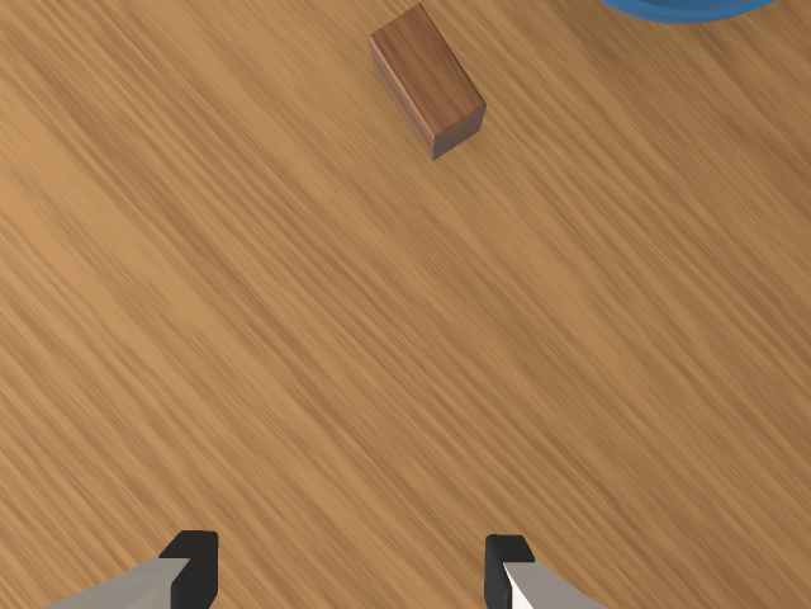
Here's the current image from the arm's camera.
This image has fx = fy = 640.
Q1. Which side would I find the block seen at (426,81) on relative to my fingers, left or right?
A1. Right.

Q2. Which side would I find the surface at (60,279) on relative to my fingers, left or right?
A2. Left.

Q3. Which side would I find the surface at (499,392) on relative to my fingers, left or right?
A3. Right.

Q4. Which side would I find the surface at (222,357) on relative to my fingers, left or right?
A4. Left.

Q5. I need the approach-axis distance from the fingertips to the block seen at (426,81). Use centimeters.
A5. About 12.2 centimeters.

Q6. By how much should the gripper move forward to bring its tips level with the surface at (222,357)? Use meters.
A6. Estimated 0.167 meters.

